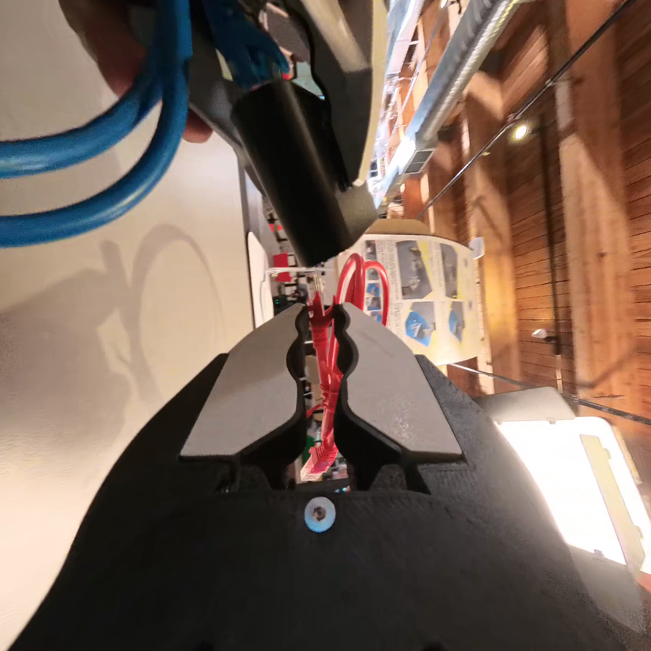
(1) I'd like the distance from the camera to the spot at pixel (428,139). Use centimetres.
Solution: 380.1 centimetres
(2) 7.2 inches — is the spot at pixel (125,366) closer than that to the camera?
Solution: yes
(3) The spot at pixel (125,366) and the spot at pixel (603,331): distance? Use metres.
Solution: 3.028 metres
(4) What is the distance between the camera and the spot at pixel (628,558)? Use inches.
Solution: 13.8 inches
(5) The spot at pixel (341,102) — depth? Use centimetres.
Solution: 9.2 centimetres
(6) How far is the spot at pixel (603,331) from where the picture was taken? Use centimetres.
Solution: 213.6 centimetres
